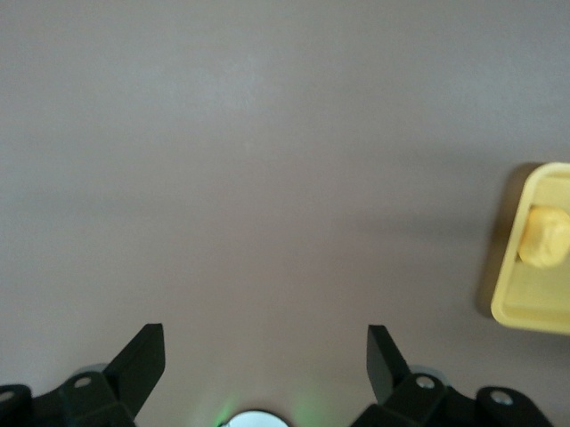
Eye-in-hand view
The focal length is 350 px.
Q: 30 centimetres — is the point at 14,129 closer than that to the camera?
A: no
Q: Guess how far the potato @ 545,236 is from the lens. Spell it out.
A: forty-seven centimetres
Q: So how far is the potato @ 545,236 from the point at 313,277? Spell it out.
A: thirty-four centimetres
